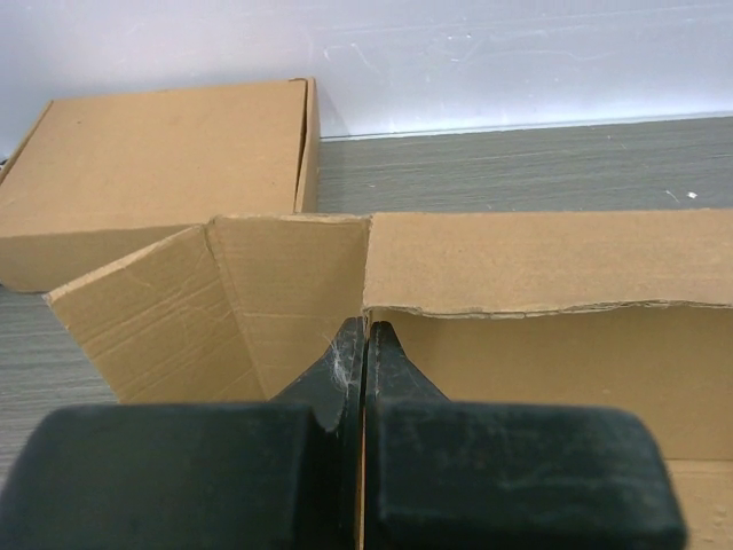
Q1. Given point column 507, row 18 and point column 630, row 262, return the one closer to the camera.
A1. point column 630, row 262

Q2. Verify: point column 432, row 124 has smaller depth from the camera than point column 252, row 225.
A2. Nope

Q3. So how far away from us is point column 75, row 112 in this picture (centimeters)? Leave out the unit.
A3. 42.2

